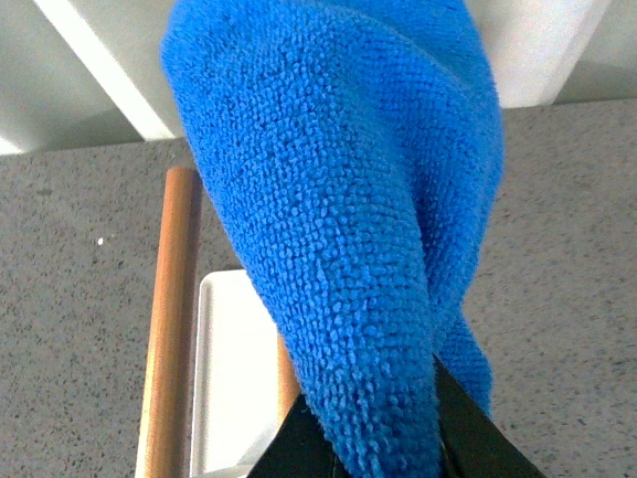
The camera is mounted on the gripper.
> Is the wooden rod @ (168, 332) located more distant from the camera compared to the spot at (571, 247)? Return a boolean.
false
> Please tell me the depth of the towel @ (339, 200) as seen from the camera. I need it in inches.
2.9 inches
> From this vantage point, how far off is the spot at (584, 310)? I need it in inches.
10.9 inches
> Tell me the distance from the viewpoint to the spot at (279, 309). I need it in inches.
2.8 inches
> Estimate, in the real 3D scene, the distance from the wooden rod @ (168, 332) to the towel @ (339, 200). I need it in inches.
3.8 inches
